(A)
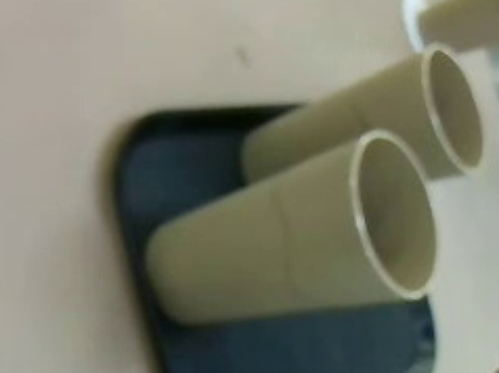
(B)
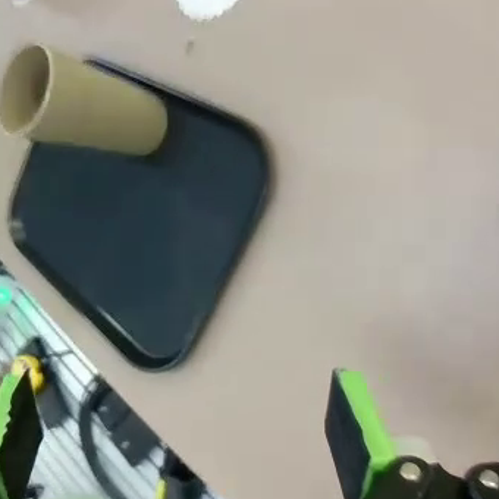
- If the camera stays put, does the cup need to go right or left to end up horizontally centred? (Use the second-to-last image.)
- left
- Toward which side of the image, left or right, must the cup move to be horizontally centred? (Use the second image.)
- right
